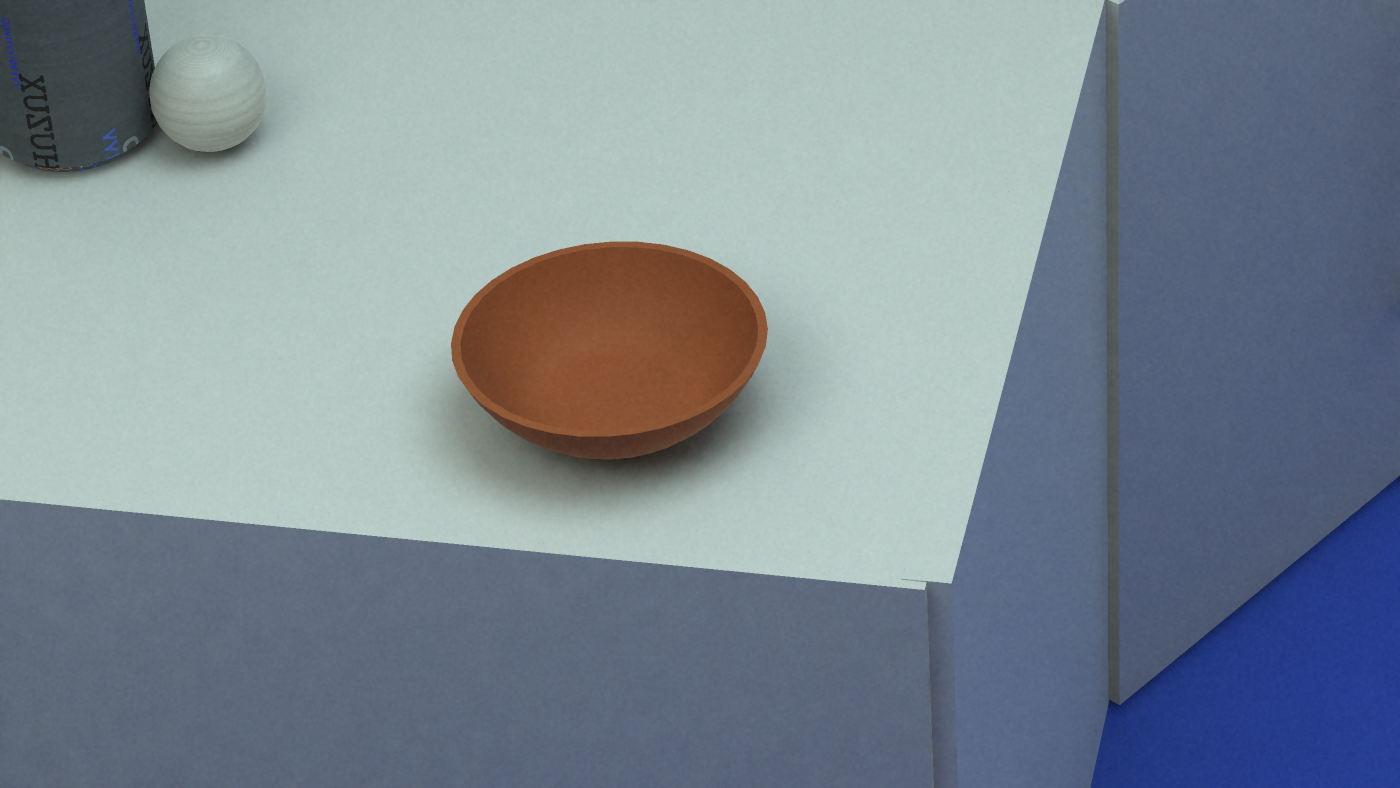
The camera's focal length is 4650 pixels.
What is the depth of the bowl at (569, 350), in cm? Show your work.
Actual span ~ 9.7 cm
Edges: (451, 350), (763, 350)
Apparent span = 763 - 451 = 312 px
Distance = focal length * actual span / apparent span = 4650 * 9.7 / 312 = 144.6 cm
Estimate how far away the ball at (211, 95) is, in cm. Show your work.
Actual span ~ 3.9 cm
Edges: (166, 51), (249, 133)
Apparent span = sqrt((249 - 166)**2 + (133 - 51)**2) = 117 px
Distance = focal length * actual span / apparent span = 4650 * 3.9 / 117 = 155.0 cm
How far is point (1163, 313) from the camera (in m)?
1.733
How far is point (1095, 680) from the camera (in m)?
1.784
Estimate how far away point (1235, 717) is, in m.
1.826
